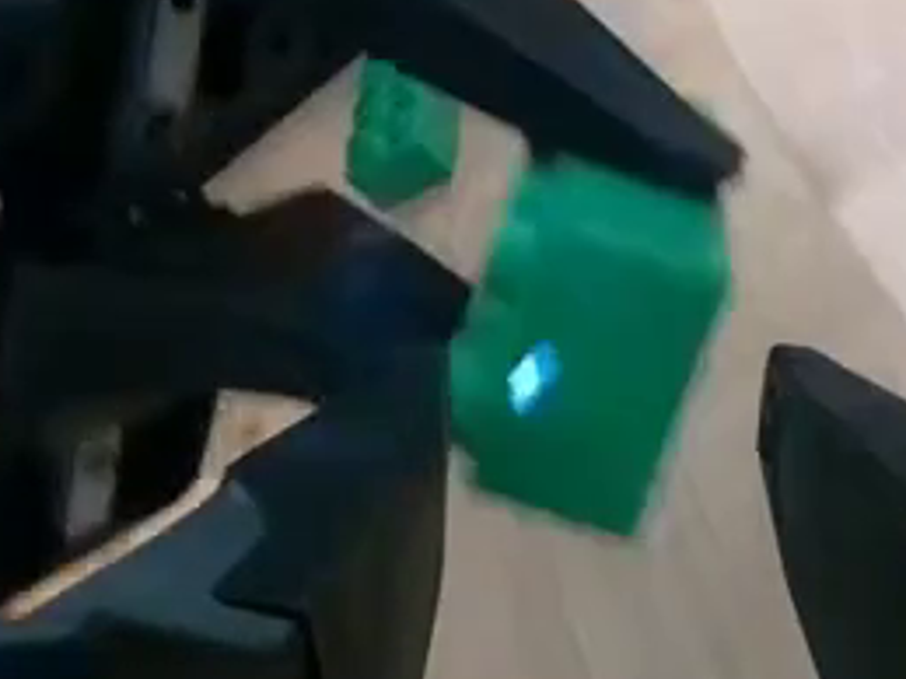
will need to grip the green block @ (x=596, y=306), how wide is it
2.3 cm
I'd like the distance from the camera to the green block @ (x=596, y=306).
11.0 cm
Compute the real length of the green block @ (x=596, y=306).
3.5 cm
